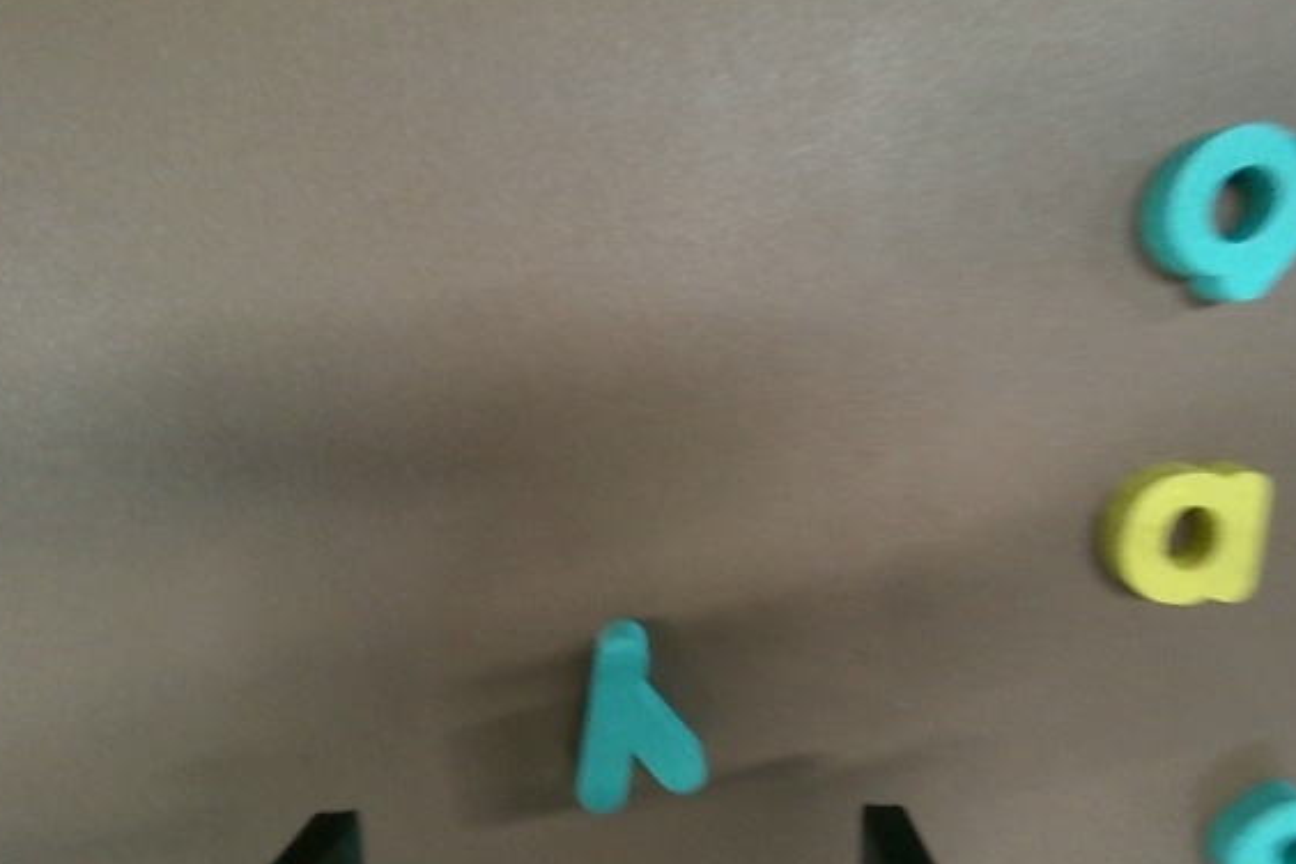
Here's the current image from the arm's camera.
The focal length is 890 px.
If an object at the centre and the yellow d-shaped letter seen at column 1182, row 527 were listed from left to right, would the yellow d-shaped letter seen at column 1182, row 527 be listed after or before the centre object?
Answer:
after
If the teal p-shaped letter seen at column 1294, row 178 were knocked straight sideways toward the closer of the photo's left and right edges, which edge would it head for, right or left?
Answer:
right
